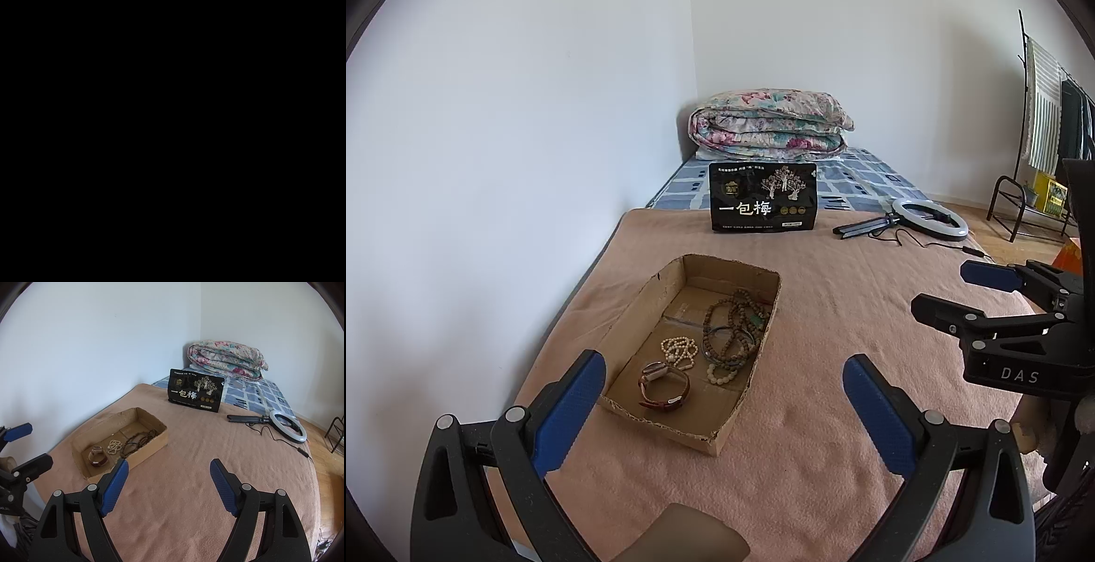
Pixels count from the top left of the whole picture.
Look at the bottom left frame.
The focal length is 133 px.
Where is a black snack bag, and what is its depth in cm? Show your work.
Pixel: (195, 390)
Edge pixels: (191, 407), (198, 372)
Apparent size = √((198 − 191)² + (407 − 372)²) = 36 px
True size ≈ 15.0 cm
Depth = focal length × true size / apparent size = 133 × 15.0 / 36 = 55.4 cm
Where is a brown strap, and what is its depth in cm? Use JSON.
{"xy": [97, 456], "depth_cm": 33.9}
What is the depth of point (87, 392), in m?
0.469
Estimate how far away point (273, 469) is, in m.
0.301
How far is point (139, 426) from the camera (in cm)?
45.4
